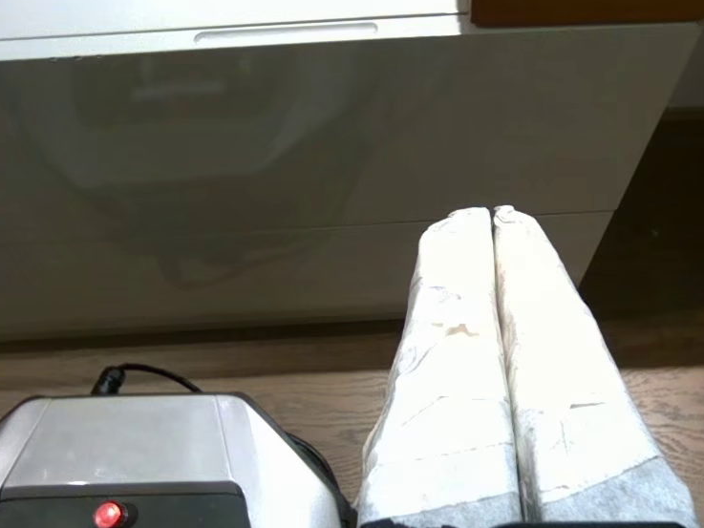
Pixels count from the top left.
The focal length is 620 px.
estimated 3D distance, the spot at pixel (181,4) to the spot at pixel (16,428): 48.4 cm
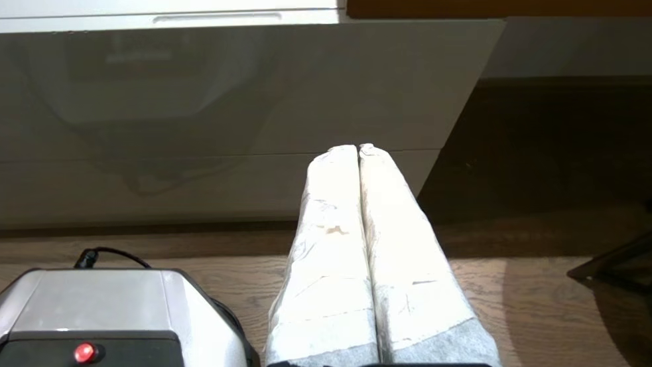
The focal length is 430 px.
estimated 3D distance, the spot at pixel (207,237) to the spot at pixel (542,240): 70.3 cm
